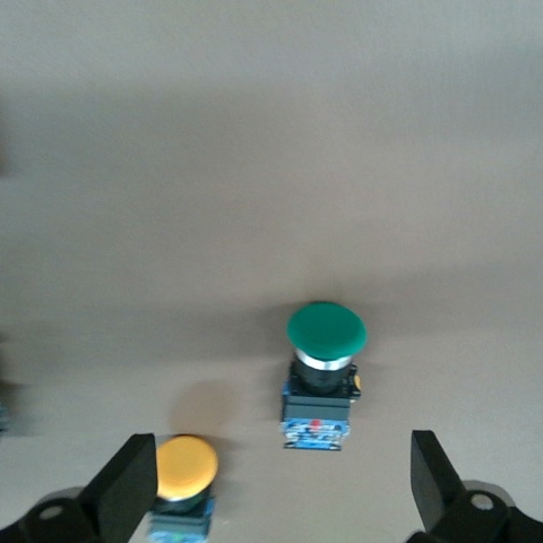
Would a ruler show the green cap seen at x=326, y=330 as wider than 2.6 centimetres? yes
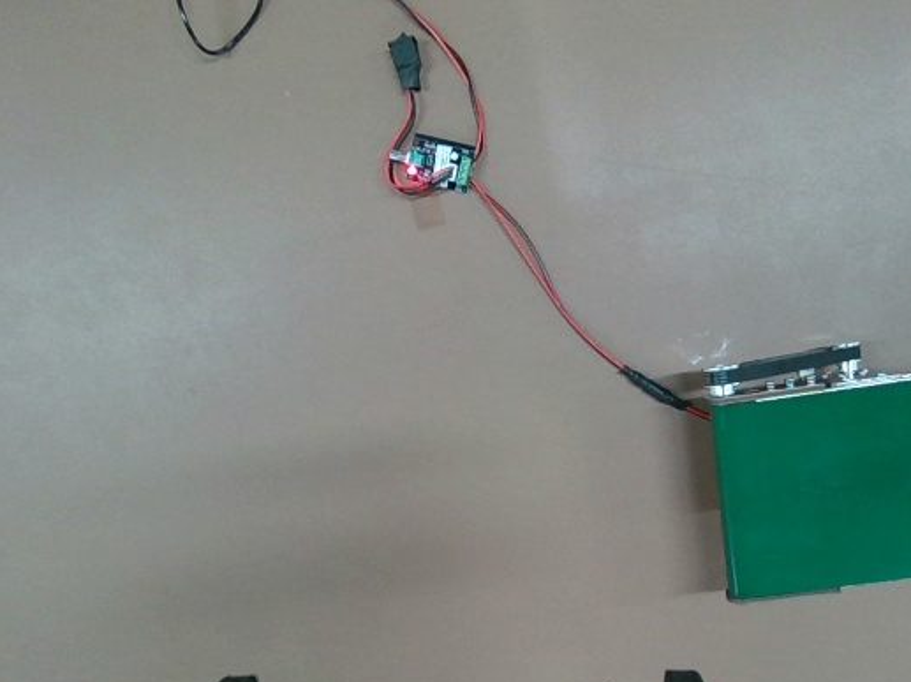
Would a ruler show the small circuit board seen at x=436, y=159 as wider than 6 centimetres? no
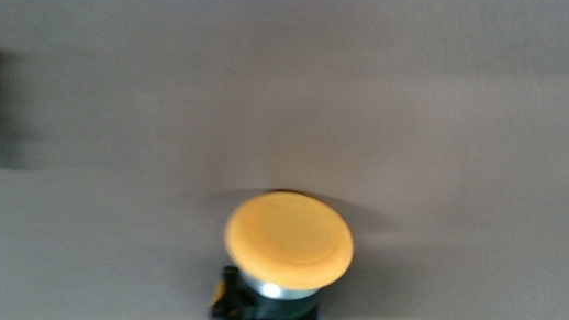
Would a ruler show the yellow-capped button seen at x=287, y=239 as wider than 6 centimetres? no
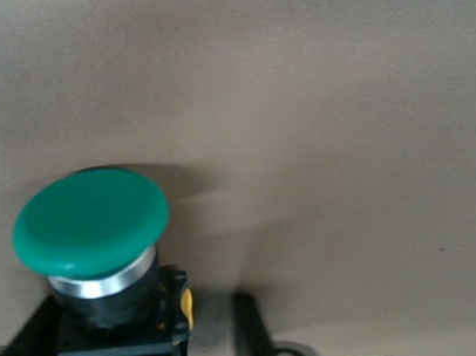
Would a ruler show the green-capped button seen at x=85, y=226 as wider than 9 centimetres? no
